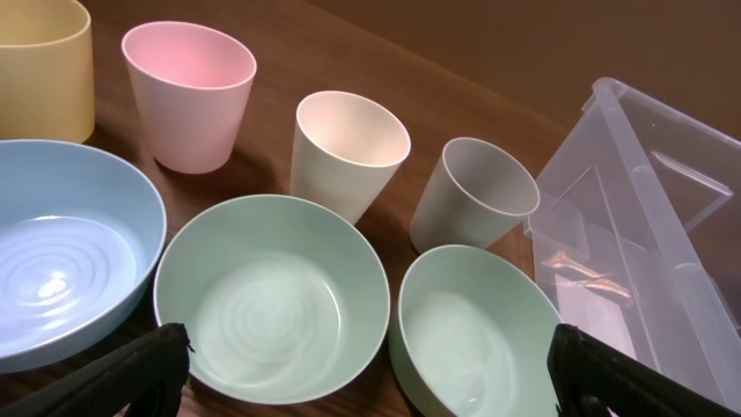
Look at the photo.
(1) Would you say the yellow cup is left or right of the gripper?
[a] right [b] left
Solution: b
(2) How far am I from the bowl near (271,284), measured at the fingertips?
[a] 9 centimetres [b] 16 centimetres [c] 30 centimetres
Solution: b
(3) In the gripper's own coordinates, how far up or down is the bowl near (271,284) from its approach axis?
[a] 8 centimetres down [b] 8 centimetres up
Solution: a
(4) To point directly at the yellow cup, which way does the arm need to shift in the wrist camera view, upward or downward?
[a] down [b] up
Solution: b
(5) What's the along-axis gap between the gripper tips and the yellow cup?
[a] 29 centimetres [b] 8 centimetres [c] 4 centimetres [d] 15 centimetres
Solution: d
